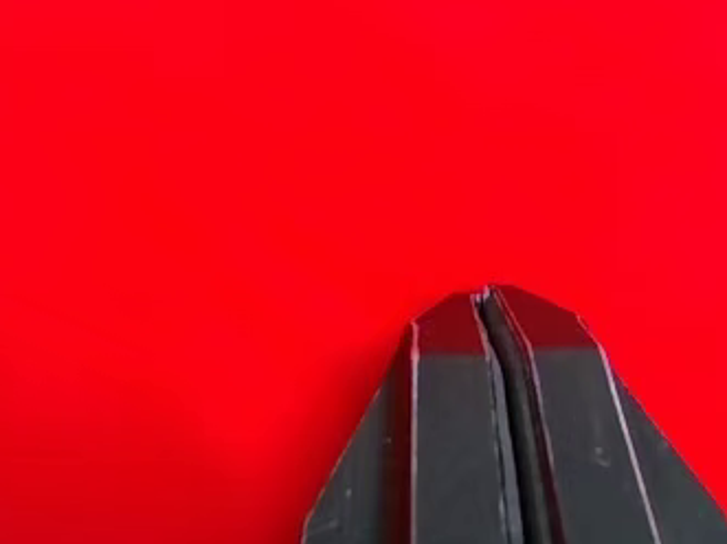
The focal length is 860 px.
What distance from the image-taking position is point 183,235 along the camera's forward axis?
10.2cm

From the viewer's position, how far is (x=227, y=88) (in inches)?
4.46

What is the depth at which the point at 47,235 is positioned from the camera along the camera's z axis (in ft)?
0.33

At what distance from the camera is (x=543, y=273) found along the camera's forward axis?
100 mm

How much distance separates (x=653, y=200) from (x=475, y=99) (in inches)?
1.06

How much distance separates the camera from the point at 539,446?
64 millimetres

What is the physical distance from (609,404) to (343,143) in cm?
5.5

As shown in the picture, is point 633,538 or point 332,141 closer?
point 633,538

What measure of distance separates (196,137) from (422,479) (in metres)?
0.06

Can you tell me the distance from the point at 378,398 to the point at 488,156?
0.146 ft

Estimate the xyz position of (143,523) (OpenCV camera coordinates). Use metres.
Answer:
(-0.020, 0.023, 0.083)

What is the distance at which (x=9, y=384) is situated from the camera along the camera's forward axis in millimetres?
92

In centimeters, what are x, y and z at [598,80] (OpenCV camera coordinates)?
(3.3, -2.7, 11.7)

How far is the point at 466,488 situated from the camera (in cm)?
6.2

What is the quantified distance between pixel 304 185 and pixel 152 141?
20 millimetres

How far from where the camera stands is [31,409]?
90mm

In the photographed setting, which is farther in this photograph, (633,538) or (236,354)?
(236,354)

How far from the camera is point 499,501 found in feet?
0.20

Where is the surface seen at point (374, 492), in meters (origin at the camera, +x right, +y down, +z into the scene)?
(0.001, 0.016, 0.066)
